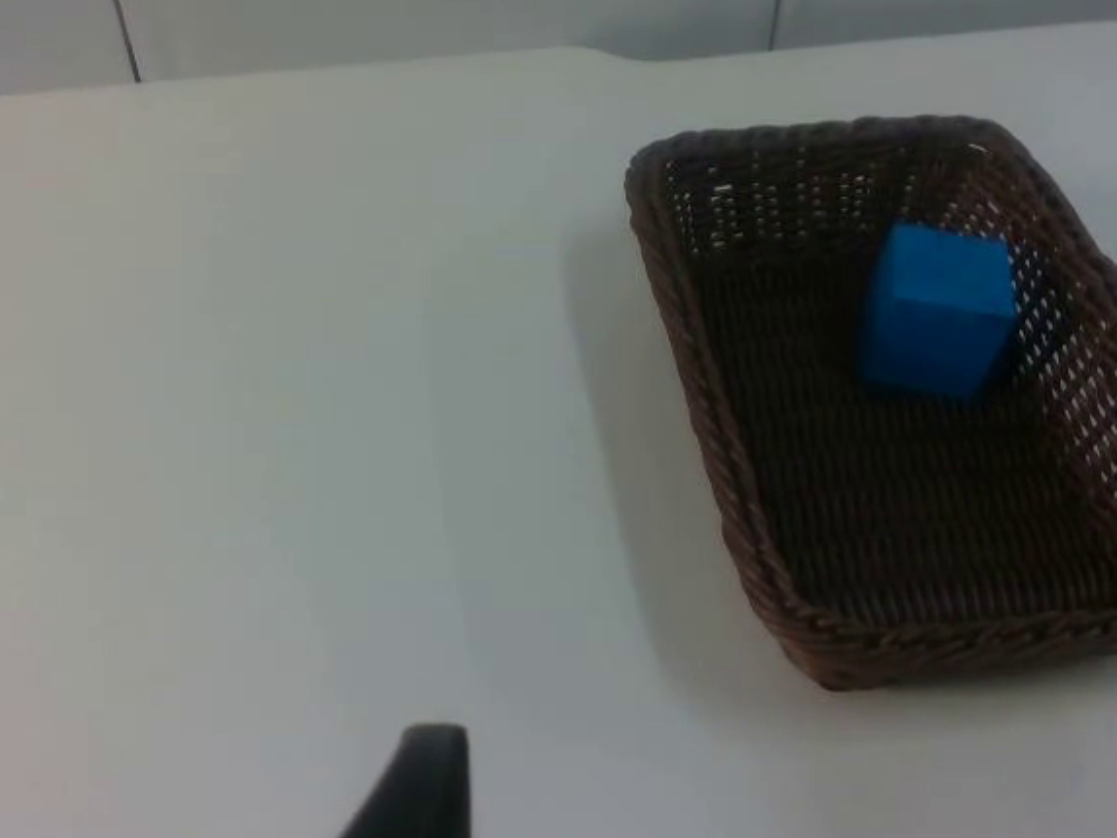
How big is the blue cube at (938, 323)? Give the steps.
True size: about 6.9 cm
Edges: (926, 393), (955, 234)
Apparent size = sqrt((955 - 926)^2 + (393 - 234)^2) = 162 px
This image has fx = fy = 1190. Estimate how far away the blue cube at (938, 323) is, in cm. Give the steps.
Distance = focal length * true size / apparent size = 1190 * 6.9 / 162 = 50.7 cm
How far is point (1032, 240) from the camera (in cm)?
53.7
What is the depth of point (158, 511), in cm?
50.3
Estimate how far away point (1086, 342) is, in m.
0.501
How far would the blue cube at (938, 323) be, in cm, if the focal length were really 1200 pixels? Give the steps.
Distance = focal length * true size / apparent size = 1200 * 6.9 / 162 = 51.1 cm
